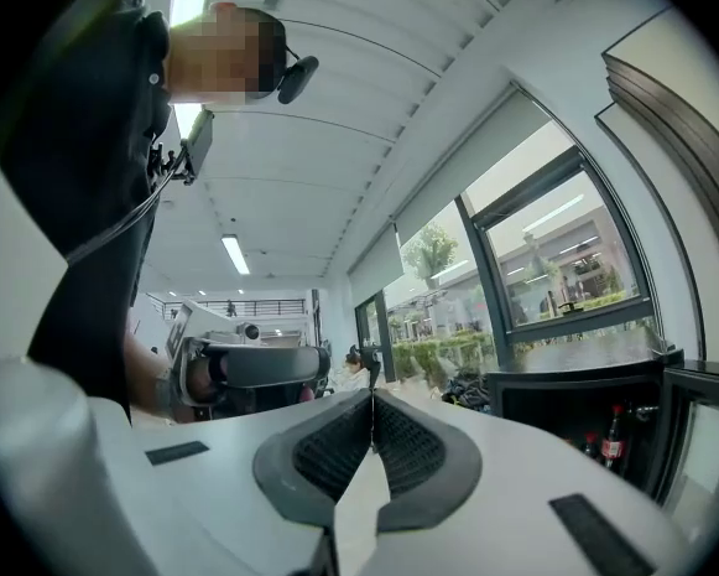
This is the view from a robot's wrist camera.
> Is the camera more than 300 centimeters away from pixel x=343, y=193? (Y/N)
N.
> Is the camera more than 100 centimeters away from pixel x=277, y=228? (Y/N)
Y.
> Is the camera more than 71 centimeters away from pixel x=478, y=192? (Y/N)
Y.
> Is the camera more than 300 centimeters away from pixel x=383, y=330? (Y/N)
N.
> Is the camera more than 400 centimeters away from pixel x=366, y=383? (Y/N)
N.
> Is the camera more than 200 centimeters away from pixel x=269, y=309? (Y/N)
Y.
